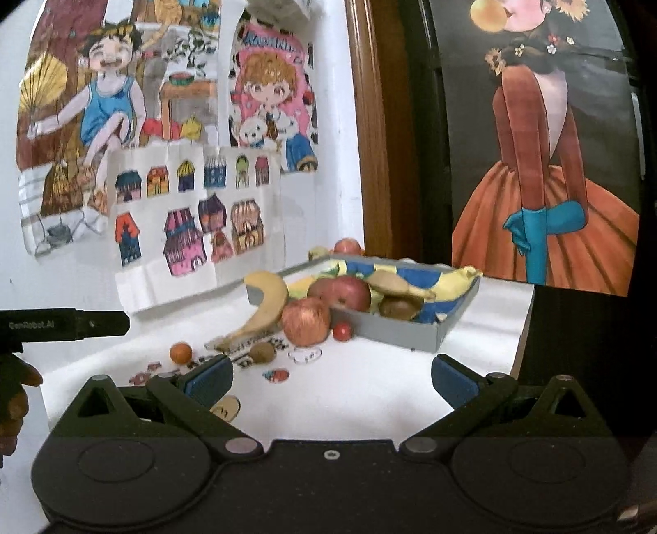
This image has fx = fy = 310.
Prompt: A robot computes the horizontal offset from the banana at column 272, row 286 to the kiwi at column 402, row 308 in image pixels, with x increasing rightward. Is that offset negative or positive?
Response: positive

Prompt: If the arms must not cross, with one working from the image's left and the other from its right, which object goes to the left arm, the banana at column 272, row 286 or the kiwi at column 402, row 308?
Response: the banana

